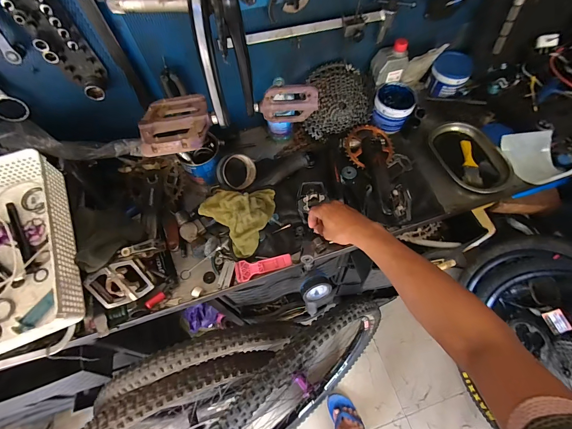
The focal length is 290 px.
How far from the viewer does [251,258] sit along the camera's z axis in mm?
640

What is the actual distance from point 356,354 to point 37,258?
105.2 centimetres

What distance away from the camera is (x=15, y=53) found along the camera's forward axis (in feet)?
1.557

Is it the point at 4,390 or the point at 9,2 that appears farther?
the point at 4,390

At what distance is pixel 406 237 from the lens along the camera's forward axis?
0.752 metres

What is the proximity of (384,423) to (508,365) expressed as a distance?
1081 mm

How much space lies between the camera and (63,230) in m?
0.533

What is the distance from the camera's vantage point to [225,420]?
0.698 m

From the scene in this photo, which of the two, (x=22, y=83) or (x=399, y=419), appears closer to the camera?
(x=22, y=83)

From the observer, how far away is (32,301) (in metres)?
0.522

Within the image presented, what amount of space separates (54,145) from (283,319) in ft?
2.285

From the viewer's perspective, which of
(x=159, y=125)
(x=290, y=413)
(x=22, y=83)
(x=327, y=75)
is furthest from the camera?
(x=290, y=413)

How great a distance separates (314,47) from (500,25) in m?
0.470

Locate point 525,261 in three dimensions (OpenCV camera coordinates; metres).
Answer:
(0.845, 0.165, 1.028)

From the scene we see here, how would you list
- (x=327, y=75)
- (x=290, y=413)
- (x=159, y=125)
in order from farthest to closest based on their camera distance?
(x=290, y=413), (x=327, y=75), (x=159, y=125)

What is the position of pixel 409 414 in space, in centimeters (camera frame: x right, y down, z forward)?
(48.1, 77.5, 116.3)

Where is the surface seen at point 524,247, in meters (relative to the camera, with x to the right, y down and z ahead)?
(0.822, 0.113, 1.003)

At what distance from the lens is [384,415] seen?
3.835 feet

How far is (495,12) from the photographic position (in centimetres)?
68.7

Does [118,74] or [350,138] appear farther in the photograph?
[350,138]

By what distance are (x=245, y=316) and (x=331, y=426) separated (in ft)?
2.102

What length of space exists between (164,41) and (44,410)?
4.723ft

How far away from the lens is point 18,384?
0.766 m
